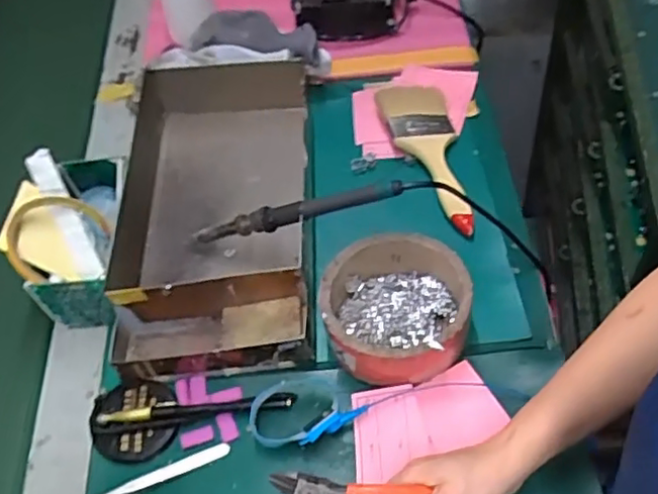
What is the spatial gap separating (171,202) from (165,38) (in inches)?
9.70

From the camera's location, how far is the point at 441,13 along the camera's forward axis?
813 millimetres

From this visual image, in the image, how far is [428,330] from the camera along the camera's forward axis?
546 millimetres

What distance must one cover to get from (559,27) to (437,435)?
91.7cm

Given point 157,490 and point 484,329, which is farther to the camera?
point 484,329

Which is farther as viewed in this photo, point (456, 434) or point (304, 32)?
point (304, 32)

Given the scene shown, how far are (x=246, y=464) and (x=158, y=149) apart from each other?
1.198 ft

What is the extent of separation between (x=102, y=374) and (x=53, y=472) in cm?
8.5

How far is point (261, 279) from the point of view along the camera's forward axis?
0.532m

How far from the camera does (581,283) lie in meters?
1.035

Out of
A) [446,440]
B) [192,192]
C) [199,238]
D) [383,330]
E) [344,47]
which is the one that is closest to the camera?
[446,440]

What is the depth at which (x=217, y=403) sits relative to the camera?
0.529 m

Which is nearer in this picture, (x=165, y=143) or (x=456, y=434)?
(x=456, y=434)

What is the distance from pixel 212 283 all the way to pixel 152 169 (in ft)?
0.704

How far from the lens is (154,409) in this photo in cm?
52.4

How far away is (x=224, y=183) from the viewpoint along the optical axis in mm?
697

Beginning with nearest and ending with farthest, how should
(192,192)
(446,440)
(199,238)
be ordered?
(446,440) < (199,238) < (192,192)

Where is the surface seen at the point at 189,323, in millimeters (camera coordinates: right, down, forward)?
(-118, 69, 573)

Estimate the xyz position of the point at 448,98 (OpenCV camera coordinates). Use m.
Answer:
(0.135, -0.161, 0.736)

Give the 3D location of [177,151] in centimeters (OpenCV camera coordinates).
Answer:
(-15.2, -9.4, 70.9)

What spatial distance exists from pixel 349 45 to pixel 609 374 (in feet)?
1.751

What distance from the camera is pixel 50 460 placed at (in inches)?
20.63

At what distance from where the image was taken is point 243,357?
1.734 feet
